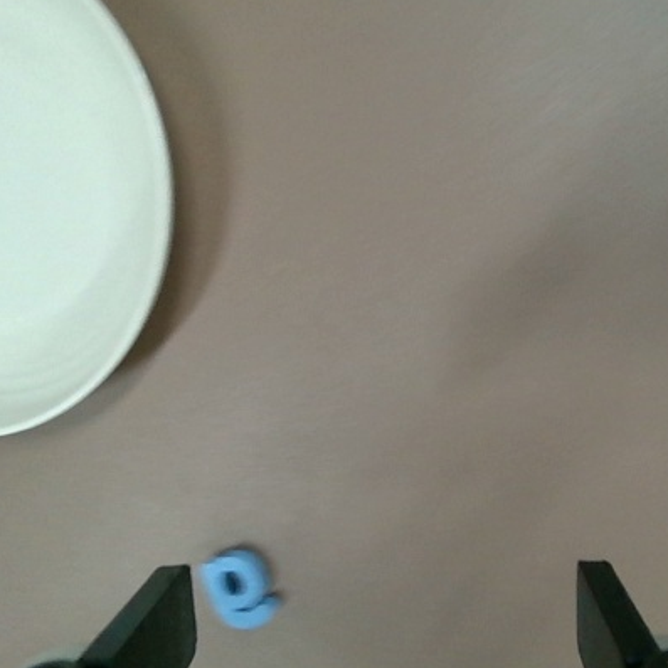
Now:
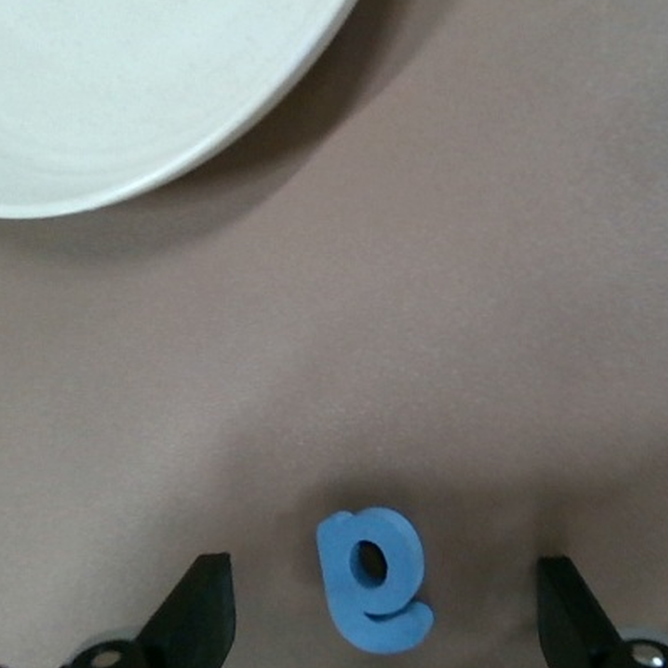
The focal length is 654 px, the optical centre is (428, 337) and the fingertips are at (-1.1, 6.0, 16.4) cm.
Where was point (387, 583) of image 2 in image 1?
[245, 591]
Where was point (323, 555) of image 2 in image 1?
[206, 582]
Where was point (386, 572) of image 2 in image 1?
[245, 584]
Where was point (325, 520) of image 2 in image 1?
[204, 564]
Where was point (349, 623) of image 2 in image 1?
[227, 615]
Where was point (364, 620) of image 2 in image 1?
[236, 612]
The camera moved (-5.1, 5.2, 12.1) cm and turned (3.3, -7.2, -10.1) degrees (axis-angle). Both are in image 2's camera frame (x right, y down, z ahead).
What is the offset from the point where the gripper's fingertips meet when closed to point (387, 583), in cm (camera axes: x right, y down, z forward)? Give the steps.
In image 1: (245, 591)
Lens distortion: small
Corrected for the turn = (245, 591) rotated by (-3.3, 7.2, 10.1) degrees = (283, 598)
Disparity in x = 283 − 387 = -104 px
Pixels from centre = 283 − 428 = -145 px
Depth = (focal length × move right − pixels from centre × move ahead) / disparity = (654 × (-5.1) − (-145) × 12.1) / (-104) = (-3335.4 − (-1754.5)) / (-104) = -1580.9 / (-104) = 15.2 cm
Right of the camera = (x − centre x) × depth / focal length = (387 − 428) × 15.2 / 654 = -1.0 cm
Down from the camera = (y − centre y) × depth / focal length = (583 − 337) × 15.2 / 654 = 5.7 cm
Offset = (right, down, depth) − fingertips = (-1.0, 5.7, 15.2) − (-1.1, 6.0, 16.4) = (0.1, -0.3, -1.2) cm
Would closing now pinch that exact spot? yes
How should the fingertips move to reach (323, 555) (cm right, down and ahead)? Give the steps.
In image 1: (206, 582)
Lens distortion: small
Corrected for the turn = (206, 582) rotated by (-3.3, 7.2, 10.1) degrees = (249, 580)
Disparity in x = 249 − 323 = -74 px
Pixels from centre = 249 − 428 = -179 px
Depth = (focal length × move right − pixels from centre × move ahead) / disparity = (654 × (-5.1) − (-179) × 12.1) / (-74) = (-3335.4 − (-2165.9)) / (-74) = -1169.5 / (-74) = 15.8 cm
Right of the camera = (x − centre x) × depth / focal length = (323 − 428) × 15.8 / 654 = -2.5 cm
Down from the camera = (y − centre y) × depth / focal length = (555 − 337) × 15.8 / 654 = 5.3 cm
Offset = (right, down, depth) − fingertips = (-2.5, 5.3, 15.8) − (-1.1, 6.0, 16.4) = (-1.4, -0.7, -0.6) cm
Would closing now pinch that exact spot? yes
